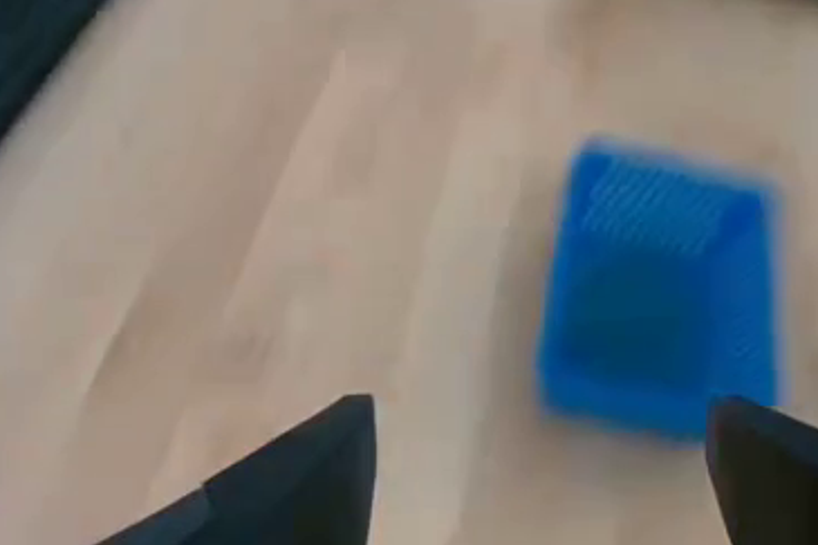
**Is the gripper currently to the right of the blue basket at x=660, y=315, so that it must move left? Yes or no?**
no

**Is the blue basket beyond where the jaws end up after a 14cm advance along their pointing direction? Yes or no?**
yes

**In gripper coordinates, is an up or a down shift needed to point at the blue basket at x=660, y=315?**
down

